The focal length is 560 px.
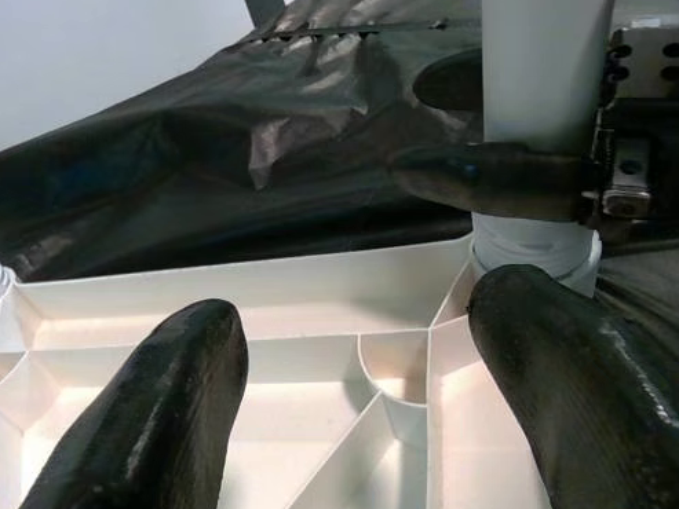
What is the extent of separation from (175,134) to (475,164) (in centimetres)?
26.9

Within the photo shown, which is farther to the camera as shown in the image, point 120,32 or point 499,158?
point 120,32

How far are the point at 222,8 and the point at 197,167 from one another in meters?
0.362

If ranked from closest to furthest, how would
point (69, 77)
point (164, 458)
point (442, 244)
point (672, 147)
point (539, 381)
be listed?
point (164, 458) < point (539, 381) < point (672, 147) < point (442, 244) < point (69, 77)

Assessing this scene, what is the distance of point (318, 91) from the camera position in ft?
1.358

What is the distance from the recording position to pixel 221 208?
0.324m

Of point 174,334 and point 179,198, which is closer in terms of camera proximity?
point 174,334

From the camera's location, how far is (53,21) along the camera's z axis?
0.489 metres

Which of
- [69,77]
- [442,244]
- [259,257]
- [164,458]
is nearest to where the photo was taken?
[164,458]

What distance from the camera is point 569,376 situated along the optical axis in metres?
0.072

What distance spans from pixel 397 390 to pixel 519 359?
123 mm

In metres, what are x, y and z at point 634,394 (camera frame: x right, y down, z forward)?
(0.032, 0.015, 0.063)

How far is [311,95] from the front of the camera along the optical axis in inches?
16.18

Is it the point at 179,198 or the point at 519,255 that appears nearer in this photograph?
the point at 519,255

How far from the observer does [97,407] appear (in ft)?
0.211

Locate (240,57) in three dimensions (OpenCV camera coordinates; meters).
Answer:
(-0.093, -0.185, 0.515)

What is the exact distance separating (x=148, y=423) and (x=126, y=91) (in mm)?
572

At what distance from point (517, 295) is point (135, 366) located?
0.057 metres

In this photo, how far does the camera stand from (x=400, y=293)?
23.2 centimetres

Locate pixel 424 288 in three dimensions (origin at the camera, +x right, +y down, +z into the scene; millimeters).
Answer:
(34, 14, 229)

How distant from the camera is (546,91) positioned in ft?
0.570

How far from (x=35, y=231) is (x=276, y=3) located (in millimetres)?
484

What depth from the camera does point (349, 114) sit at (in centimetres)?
37.6
